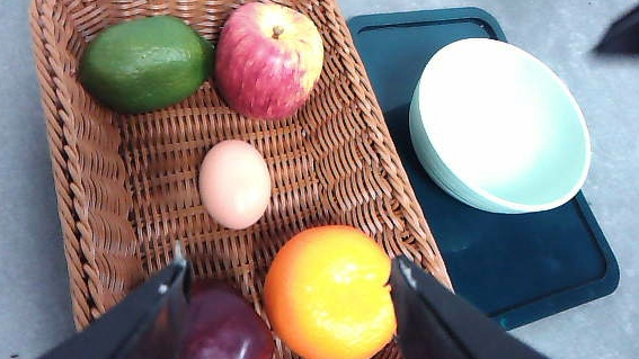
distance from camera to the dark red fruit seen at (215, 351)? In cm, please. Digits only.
24.5
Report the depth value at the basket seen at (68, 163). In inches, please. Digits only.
10.6
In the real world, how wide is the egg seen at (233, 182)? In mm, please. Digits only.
43
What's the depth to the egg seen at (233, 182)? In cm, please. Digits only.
30.6
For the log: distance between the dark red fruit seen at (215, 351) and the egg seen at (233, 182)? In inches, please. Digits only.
3.9
